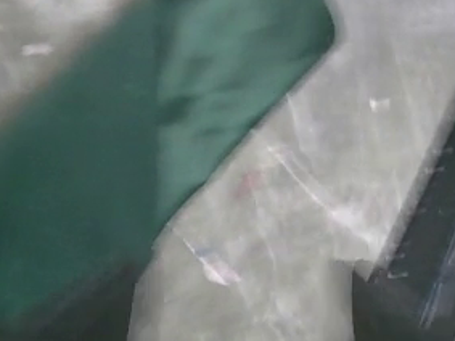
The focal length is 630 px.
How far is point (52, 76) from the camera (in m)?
0.26
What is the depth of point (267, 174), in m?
0.36
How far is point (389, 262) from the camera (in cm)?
44.1
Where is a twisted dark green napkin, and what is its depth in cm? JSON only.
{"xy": [68, 197], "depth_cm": 24.0}
